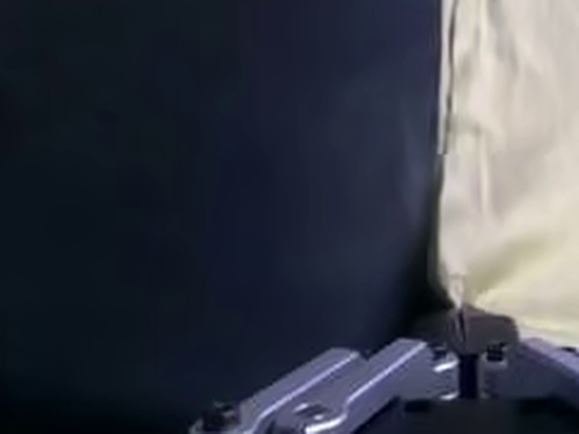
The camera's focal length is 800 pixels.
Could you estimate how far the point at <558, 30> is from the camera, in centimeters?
Approx. 44.6 cm
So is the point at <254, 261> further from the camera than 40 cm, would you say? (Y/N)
N
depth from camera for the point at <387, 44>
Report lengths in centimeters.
Approx. 43.9 cm
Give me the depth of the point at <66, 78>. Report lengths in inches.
Approx. 16.0 in
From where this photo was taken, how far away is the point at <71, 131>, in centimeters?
Approx. 37.3 cm
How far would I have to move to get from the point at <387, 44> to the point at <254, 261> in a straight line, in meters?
Approx. 0.185 m
